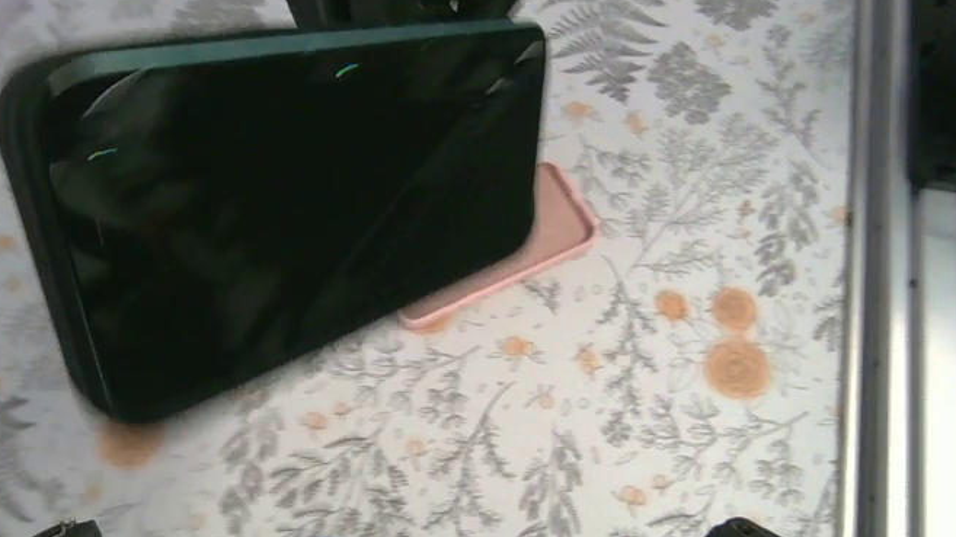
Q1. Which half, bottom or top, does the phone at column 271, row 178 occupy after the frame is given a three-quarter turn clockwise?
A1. bottom

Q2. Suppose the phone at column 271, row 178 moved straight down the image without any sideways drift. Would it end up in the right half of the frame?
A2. no

